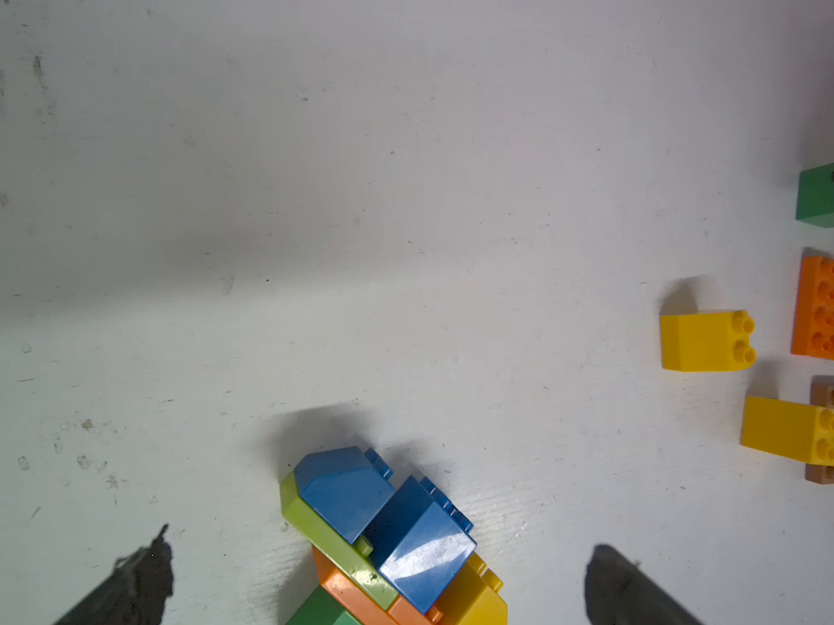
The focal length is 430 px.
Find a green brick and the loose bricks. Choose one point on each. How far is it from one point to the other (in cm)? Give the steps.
Green brick: at (821, 202), depth ≈ 27.7 cm
Loose bricks: at (824, 308), depth ≈ 28.5 cm
Gap in the image plane ≈ 6.5 cm
Depth gap = 28.5 − 27.7 = 0.8 cm
Total distance = √(gap in the image plane² + depth gap²) = √(6.5² + 0.8²) = 6.5 cm
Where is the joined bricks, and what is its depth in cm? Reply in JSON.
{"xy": [388, 566], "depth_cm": 18.6}
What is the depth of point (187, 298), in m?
0.192
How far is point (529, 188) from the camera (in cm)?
23.5
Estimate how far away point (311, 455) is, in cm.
20.7
